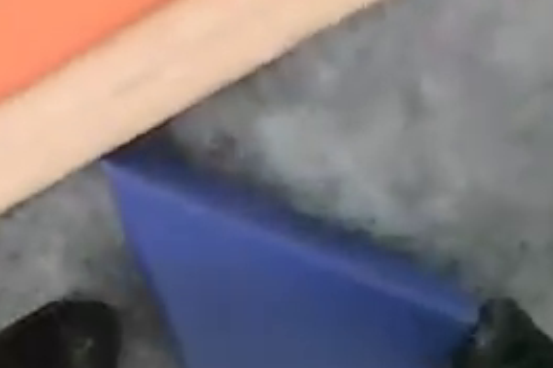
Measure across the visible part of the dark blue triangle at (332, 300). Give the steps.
Real size ~ 2.9 cm
Edge pixels: (183, 365), (420, 263)
Size in pixels = sqrt((420 - 183)**2 + (365 - 263)**2) = 258 px
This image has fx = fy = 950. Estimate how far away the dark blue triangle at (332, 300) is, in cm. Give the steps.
Depth = focal length * real size / size in pixels = 950 * 2.9 / 258 = 10.7 cm
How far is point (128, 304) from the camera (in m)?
0.113
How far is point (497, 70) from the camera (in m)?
0.098
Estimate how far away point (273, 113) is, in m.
0.101
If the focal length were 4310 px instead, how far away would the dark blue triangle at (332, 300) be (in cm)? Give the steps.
Depth = focal length * real size / size in pixels = 4310 * 2.9 / 258 = 48.4 cm
